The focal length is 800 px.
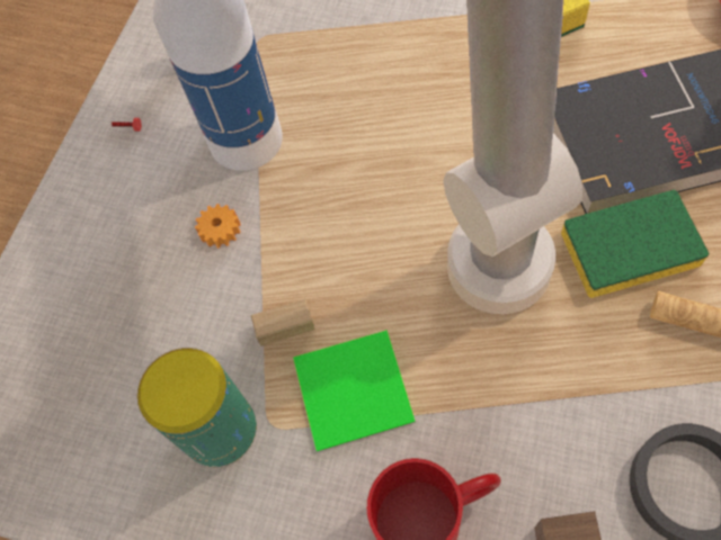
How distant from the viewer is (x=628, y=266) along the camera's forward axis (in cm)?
71.6

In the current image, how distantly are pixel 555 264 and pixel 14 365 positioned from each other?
508 millimetres

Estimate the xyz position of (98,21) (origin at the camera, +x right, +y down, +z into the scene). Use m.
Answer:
(-0.665, -0.633, 2.088)

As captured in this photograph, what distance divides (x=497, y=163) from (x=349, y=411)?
26.4 centimetres

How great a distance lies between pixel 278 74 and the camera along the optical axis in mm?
875

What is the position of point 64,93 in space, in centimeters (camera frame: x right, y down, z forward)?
(-71.5, -42.8, 199.4)

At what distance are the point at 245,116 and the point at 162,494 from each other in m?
0.34

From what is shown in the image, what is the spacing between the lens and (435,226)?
778mm

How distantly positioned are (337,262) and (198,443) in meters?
0.23

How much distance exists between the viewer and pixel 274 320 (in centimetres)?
72.4

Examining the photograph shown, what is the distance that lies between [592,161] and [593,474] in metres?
0.29

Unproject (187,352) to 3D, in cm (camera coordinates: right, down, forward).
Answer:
(-12.9, 6.2, 61.1)

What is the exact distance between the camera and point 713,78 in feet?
2.61

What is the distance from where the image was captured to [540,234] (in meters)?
0.72

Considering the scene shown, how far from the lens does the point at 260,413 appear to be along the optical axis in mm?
712

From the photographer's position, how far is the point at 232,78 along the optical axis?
702 mm

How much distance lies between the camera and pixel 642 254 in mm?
719
